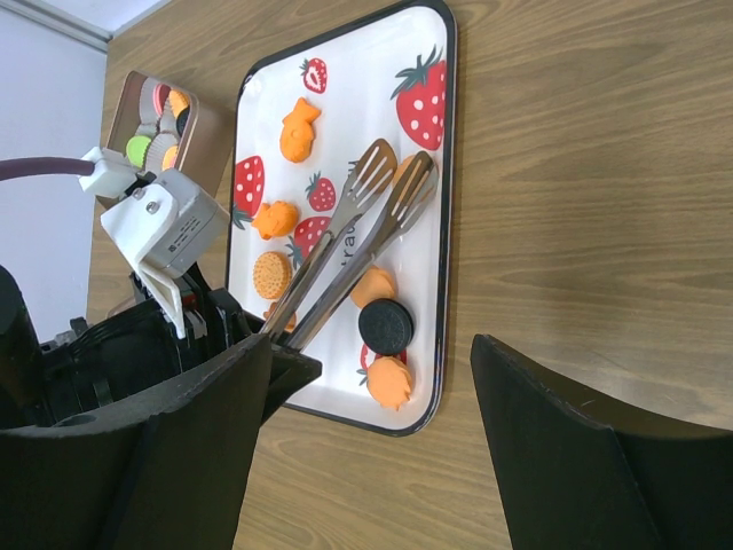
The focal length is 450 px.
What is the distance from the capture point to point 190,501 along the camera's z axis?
86mm

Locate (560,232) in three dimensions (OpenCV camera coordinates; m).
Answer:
(0.127, -0.031, 0.300)

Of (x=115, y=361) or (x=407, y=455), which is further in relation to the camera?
(x=407, y=455)

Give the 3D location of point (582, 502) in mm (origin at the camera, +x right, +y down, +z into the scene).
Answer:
(36, 38, 75)

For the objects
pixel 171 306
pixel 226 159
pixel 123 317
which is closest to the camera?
pixel 171 306

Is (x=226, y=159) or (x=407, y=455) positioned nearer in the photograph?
(x=407, y=455)

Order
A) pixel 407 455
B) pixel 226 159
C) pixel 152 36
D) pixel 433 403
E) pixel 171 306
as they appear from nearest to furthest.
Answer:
pixel 171 306
pixel 433 403
pixel 407 455
pixel 226 159
pixel 152 36

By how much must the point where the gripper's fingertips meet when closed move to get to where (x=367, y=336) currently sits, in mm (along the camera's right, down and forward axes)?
(-3, 30, 213)

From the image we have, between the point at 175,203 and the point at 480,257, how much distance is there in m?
0.216

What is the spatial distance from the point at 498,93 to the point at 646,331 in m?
0.195

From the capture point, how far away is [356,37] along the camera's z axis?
0.409 m

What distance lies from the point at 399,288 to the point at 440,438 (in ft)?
0.397

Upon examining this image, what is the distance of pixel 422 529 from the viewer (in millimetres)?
348

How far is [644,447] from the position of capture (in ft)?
0.190

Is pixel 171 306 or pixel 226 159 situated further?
pixel 226 159

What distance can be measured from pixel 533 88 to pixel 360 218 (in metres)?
0.168

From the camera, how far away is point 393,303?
34.8cm

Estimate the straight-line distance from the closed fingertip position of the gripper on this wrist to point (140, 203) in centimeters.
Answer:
12.8

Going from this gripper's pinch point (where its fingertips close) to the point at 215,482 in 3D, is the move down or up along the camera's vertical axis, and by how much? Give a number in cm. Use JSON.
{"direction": "down", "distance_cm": 2.9}

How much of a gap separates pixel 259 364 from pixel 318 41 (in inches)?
15.57

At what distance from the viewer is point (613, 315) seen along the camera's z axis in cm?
27.8

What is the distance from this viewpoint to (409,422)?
33.9 centimetres

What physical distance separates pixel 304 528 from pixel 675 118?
1.451 feet

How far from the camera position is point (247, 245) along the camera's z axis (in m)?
0.485

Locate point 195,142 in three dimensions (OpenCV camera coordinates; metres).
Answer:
(-0.192, -0.148, 0.486)

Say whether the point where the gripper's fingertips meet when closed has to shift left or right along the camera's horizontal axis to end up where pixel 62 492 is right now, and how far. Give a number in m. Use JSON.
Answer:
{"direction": "left", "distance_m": 0.035}

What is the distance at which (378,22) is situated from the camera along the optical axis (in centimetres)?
39.3
